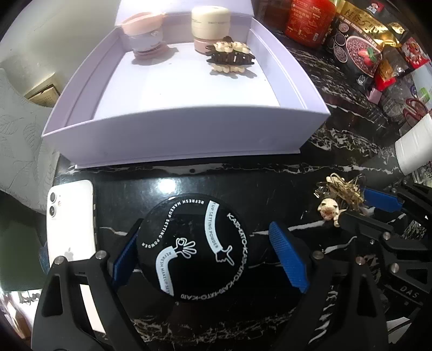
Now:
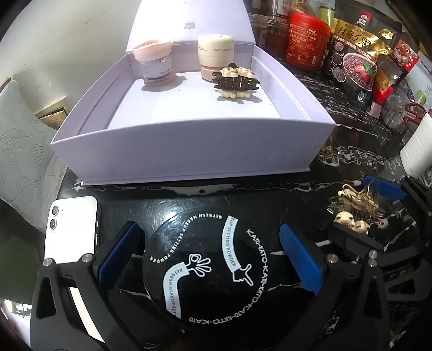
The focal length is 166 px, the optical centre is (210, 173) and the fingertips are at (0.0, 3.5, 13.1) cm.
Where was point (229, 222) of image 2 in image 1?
[211, 207]
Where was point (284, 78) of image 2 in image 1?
[282, 57]
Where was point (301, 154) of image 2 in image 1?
[293, 137]
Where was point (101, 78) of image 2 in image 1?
[88, 57]
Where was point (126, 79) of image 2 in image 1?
[115, 53]
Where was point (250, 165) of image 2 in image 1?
[239, 145]
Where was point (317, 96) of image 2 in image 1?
[315, 75]
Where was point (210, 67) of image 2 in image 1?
[204, 39]
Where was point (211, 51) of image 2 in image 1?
[205, 24]
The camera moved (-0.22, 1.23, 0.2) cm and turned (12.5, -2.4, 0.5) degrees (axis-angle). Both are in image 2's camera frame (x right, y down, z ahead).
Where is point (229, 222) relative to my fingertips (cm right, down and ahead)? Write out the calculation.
Match in image 1: (211, 207)
Lens distortion: too large to triangulate
Estimated depth ≈ 10.1 cm
Right of the camera = (x - centre x) × depth / focal length = (229 - 210) × 10.1 / 166 = 1.2 cm
Down from the camera = (y - centre y) × depth / focal length = (222 - 173) × 10.1 / 166 = 3.0 cm
From the fingertips = (right, down, depth) - fingertips = (1.2, 3.0, 10.1) - (0.0, 3.5, 13.1) = (1.2, -0.5, -3.0) cm
Would the fingertips close on that exact spot? maybe
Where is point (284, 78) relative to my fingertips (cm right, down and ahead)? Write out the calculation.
Match in image 1: (282, 57)
Lens distortion: too large to triangulate
Estimated depth ≈ 14.6 cm
Right of the camera ≈ 8.1 cm
Down from the camera ≈ -10.4 cm
From the fingertips = (right, down, depth) - fingertips = (8.1, -10.4, 14.6) - (0.0, 3.5, 13.1) = (8.1, -13.9, 1.5) cm
Would the fingertips close on that exact spot? no
